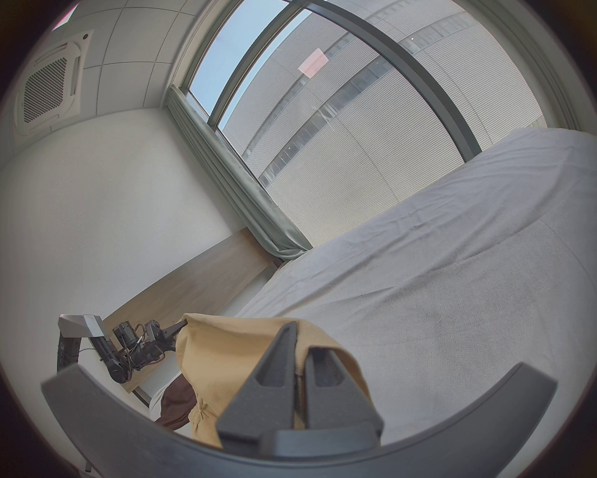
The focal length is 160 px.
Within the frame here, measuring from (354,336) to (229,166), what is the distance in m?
1.437

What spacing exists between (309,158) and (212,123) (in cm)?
119.0

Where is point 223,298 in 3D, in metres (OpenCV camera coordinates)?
(-0.512, 0.402, 1.009)

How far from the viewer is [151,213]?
95.4 cm

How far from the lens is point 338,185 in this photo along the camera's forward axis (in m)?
1.104

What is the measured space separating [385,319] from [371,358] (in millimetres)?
83

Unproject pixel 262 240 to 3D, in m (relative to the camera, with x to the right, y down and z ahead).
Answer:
(-0.305, 0.007, 1.347)

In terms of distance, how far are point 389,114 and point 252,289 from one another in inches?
63.20

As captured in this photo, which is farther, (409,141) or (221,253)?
(221,253)

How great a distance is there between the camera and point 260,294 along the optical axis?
3.397 ft

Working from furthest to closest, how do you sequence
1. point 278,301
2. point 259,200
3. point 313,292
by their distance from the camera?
1. point 259,200
2. point 278,301
3. point 313,292

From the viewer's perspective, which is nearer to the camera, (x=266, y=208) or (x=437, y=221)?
(x=437, y=221)

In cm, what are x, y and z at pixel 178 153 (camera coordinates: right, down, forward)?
(-122.4, -87.6, 129.7)

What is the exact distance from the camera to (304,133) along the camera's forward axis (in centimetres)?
104.6

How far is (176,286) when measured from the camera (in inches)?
33.13

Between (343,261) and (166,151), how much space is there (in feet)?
6.177

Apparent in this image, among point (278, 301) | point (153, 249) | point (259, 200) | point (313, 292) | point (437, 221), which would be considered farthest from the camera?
point (259, 200)

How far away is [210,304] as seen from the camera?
930 mm

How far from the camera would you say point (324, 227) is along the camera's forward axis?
1.283 meters

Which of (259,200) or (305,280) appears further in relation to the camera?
(259,200)

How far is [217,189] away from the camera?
1450mm

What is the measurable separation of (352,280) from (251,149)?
136.1 centimetres

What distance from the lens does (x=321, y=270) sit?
0.730 meters
